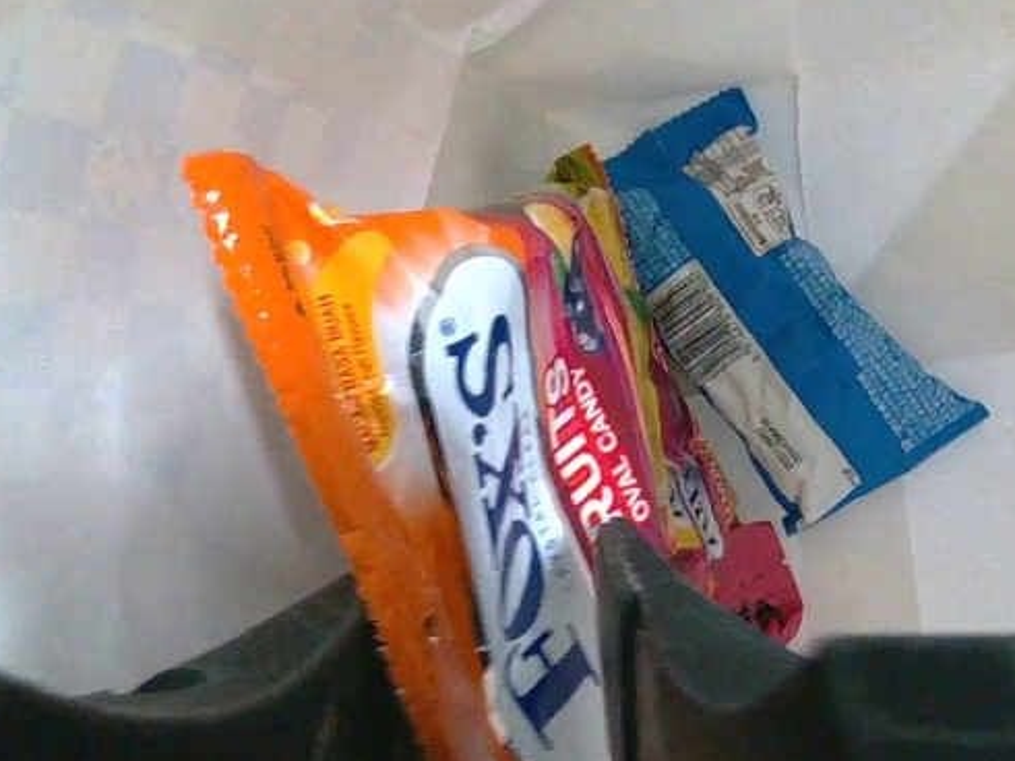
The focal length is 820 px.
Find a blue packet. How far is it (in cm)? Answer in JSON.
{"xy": [838, 412], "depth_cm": 23.0}
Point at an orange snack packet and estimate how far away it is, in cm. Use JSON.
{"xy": [447, 367], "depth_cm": 11.1}
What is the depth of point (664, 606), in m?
0.098
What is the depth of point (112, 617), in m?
0.141
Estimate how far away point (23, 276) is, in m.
0.136
